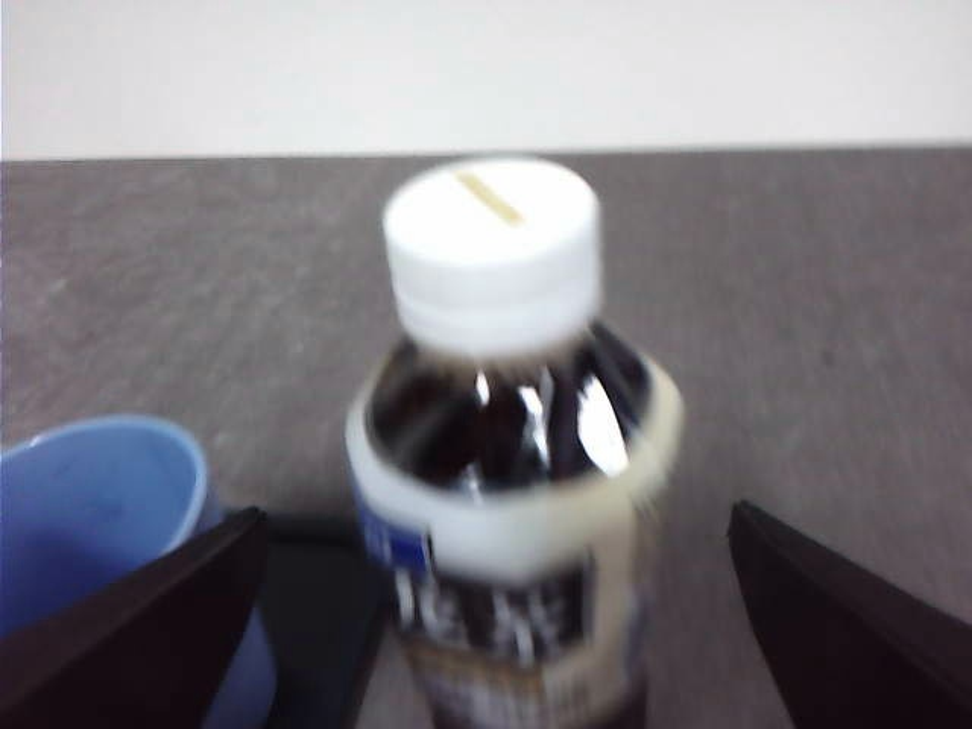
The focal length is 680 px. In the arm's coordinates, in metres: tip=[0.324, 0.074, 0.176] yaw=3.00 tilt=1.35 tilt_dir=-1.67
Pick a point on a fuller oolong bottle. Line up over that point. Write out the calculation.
Fuller oolong bottle: at (514, 433)
Where the gripper would land: (503, 526)
Gap right in the image ≈ 0.005 m
Gap up in the image ≈ -0.006 m (measured in the arm's xy plane; from this camera angle, the point appears above the landing spot)
Image right, in the arm's axes = (cos(yaw), sin(yaw)) = (cos(3.00), sin(3.00)) = (-0.990, 0.141)
Image up, in the arm's axes = (-sin(yaw), cos(yaw)) = (-0.141, -0.990)
Move = gap right × image right + gap up × image up = 0.005 × (-0.990, 0.141) + (-0.006) × (-0.141, -0.990) = (-0.004, 0.007) m
Target = tip + move = (0.324, 0.074) + (-0.004, 0.007) = (0.320, 0.081) m
Length of the move = √((-0.004)² + 0.007²) = 0.008 m
Lined up already (within 0.02 m)? 0.008 < 0.02, so yes
